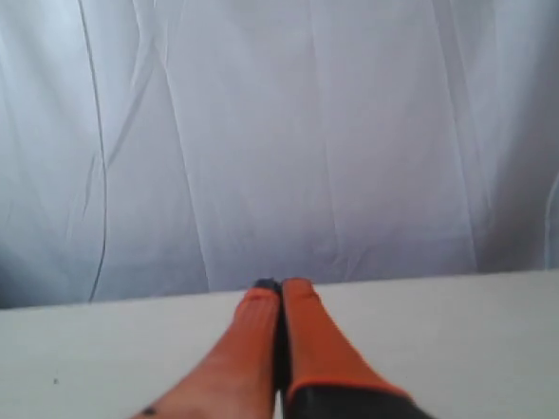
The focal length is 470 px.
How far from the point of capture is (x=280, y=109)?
0.757m

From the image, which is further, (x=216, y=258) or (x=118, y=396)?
(x=216, y=258)

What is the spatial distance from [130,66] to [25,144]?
250 millimetres

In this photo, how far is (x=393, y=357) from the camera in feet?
1.745

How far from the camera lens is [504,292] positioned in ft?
2.093

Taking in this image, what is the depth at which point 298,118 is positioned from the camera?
2.484 ft

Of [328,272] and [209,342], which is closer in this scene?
[209,342]

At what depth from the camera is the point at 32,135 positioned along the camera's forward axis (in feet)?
2.722

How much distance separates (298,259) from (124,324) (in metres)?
0.305

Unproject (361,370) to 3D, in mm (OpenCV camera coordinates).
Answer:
(13, 26, 78)

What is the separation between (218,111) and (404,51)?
0.309 meters

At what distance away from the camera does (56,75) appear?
2.574ft

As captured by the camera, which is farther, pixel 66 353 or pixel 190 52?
pixel 190 52

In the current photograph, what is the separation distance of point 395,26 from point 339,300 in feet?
1.368

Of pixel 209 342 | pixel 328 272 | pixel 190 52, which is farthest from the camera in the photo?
pixel 328 272

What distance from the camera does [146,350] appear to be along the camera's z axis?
61.6 centimetres

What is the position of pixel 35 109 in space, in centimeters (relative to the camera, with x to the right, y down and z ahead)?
(-42.0, -17.3, 81.2)

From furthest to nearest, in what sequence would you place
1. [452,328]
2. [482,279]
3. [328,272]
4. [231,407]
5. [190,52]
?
[328,272] > [190,52] > [482,279] > [452,328] > [231,407]

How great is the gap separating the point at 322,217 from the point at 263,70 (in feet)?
0.868

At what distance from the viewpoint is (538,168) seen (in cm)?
73.1

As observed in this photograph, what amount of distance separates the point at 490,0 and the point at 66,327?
0.780m

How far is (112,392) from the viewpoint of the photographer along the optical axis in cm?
53.8

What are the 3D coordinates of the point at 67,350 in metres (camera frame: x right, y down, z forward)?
(-0.282, 0.187, 0.642)
